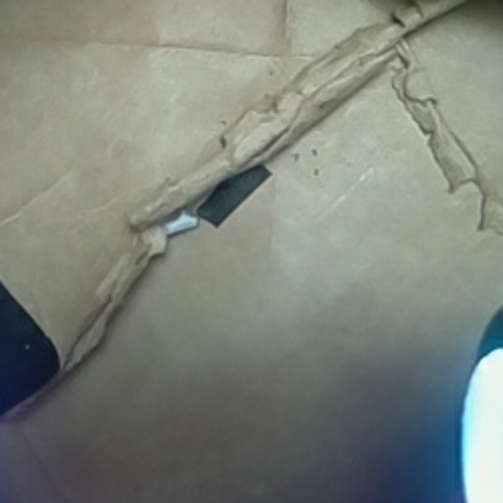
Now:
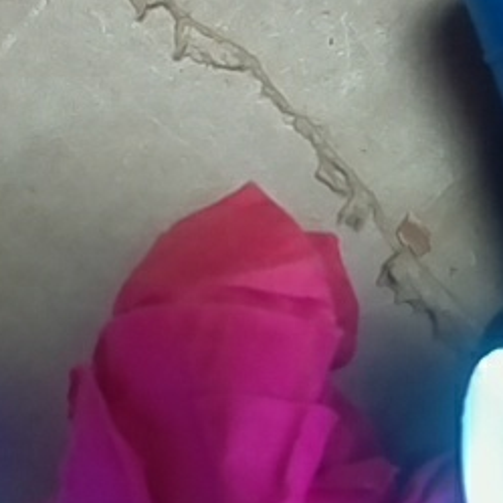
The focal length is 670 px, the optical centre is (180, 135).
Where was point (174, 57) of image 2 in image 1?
[479, 227]
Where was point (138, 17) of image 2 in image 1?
[450, 189]
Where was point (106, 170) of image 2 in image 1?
[414, 321]
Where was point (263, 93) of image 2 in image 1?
out of view
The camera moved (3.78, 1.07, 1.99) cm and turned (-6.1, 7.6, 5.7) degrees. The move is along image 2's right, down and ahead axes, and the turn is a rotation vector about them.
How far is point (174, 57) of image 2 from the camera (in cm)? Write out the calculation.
In image 1: (479, 227)
Lens distortion: small
With the camera's turn undone = (479, 227) rotated by (6.1, -7.6, -5.7) degrees = (380, 128)
Disparity in x = 380 − 174 = 206 px
Pixels from centre = 380 − 180 = 200 px
Depth = (focal length × move right − pixels from centre × move ahead) ÷ disparity = (670 × 3.78 − 200 × 1.99) ÷ 206 = (2532.6 − 398) ÷ 206 = 2134.6 ÷ 206 = 10.4 cm
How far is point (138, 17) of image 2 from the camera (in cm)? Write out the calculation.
In image 1: (450, 189)
Lens distortion: small
With the camera's turn undone = (450, 189) rotated by (6.1, -7.6, -5.7) degrees = (352, 95)
Disparity in x = 352 − 138 = 214 px
Pixels from centre = 352 − 180 = 172 px
Depth = (focal length × move right − pixels from centre × move ahead) ÷ disparity = (670 × 3.78 − 172 × 1.99) ÷ 214 = (2532.6 − 342.28) ÷ 214 = 2190.32 ÷ 214 = 10.2 cm
